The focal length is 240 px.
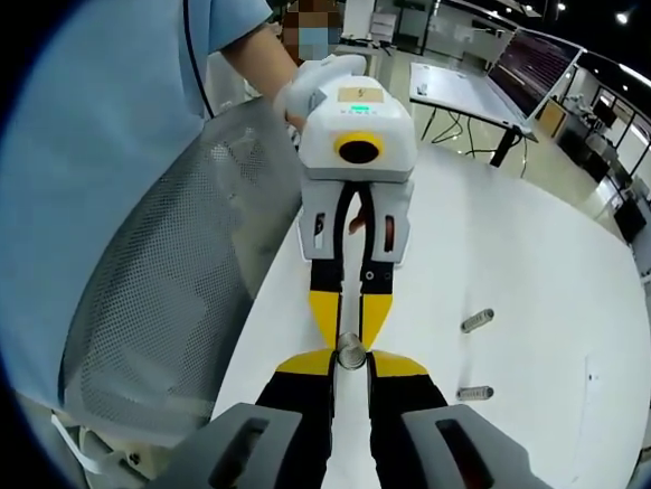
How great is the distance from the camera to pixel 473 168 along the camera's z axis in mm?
444

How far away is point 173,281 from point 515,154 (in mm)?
3039

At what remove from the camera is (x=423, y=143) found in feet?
1.606

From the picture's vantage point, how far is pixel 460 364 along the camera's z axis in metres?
0.224

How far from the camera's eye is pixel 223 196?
0.268 m

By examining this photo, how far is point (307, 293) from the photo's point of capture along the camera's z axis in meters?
0.284

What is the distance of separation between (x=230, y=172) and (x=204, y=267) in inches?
4.73

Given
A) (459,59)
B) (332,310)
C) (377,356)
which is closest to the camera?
(377,356)

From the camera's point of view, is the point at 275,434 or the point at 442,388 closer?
the point at 275,434

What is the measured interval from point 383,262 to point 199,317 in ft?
0.724

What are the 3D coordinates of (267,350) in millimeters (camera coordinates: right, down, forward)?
(-67, 119, 244)

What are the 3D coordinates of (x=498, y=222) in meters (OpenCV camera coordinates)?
(0.317, -0.044, 0.353)

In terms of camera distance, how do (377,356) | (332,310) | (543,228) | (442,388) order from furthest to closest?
(543,228) > (442,388) > (332,310) > (377,356)

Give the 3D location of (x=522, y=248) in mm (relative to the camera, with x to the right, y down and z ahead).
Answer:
(352, 6, 318)

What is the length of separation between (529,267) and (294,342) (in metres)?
0.394

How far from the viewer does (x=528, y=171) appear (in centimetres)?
175.4

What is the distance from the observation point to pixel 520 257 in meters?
0.307

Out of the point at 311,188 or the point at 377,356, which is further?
the point at 311,188

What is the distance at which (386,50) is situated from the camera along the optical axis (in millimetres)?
1469

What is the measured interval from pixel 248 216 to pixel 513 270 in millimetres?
415

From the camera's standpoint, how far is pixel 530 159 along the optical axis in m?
1.930

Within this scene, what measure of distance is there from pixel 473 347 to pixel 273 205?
0.336m
